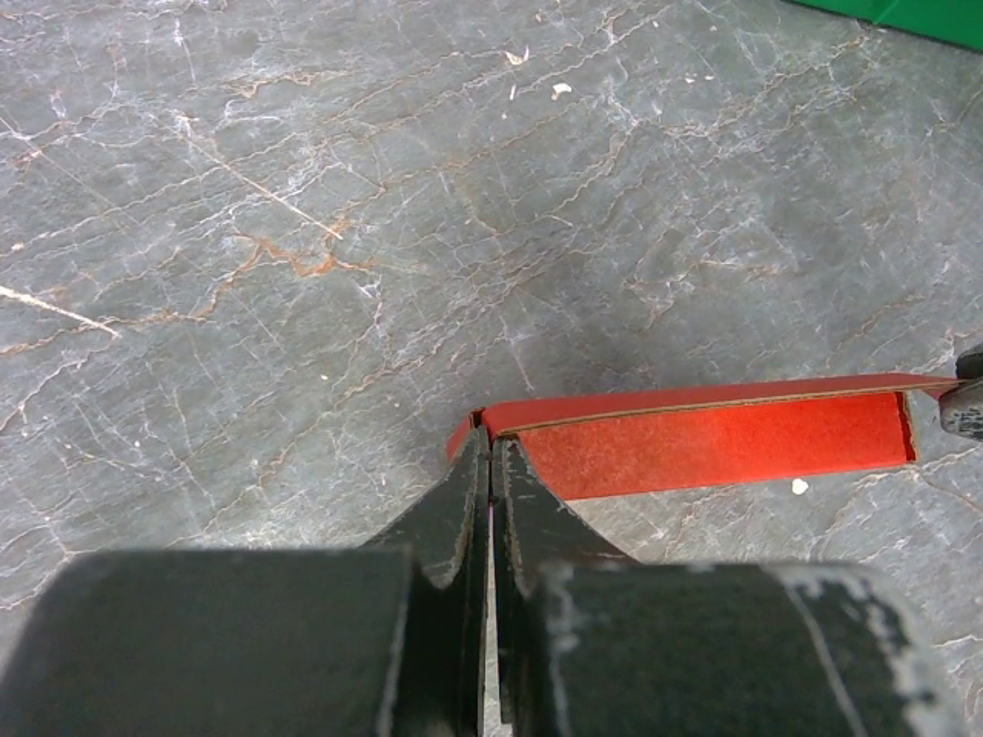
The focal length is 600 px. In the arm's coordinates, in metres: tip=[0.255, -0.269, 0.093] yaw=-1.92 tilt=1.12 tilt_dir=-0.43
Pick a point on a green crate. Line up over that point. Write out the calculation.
Green crate: pixel (949, 26)
Where the gripper would land: (458, 474)
Gap right in the picture ≈ 0.244 m
Gap up in the picture ≈ 0.225 m
Picture right, in the arm's axes = (cos(yaw), sin(yaw)) = (cos(-1.92), sin(-1.92)) = (-0.342, -0.940)
Picture up, in the arm's axes = (-sin(yaw), cos(yaw)) = (0.940, -0.342)
Move = gap right × picture right + gap up × picture up = 0.244 × (-0.342, -0.940) + 0.225 × (0.940, -0.342) = (0.128, -0.306) m
New position = tip + move = (0.255, -0.269) + (0.128, -0.306) = (0.383, -0.575) m
Distance to move = √(0.128² + (-0.306)²) = 0.332 m
Already lined up (within 0.02 m)? 0.332 ≥ 0.02, so no
